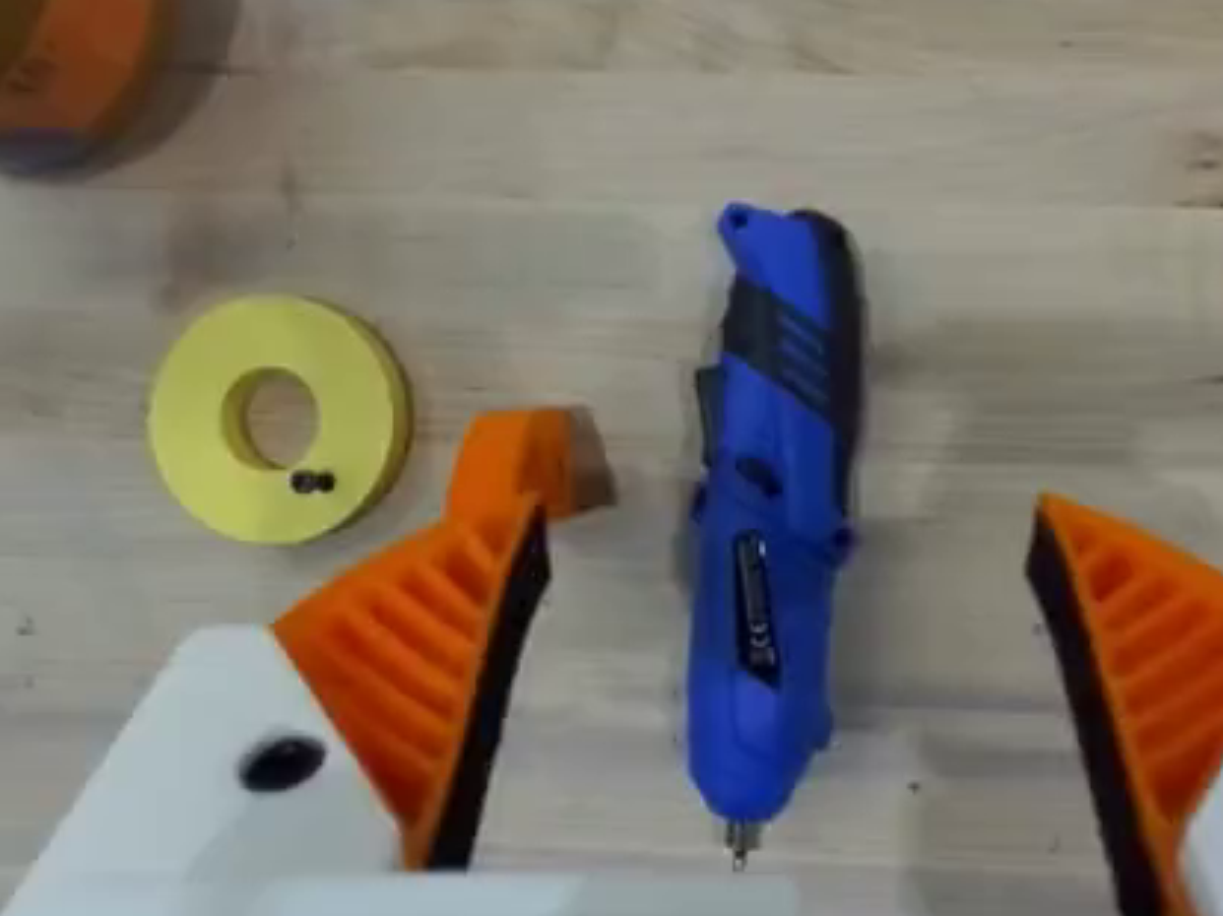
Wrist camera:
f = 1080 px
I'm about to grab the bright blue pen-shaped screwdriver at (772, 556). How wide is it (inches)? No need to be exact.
2 inches

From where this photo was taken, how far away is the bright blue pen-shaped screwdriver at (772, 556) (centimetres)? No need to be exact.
35 centimetres

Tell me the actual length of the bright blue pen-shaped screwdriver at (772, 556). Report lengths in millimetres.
215 millimetres

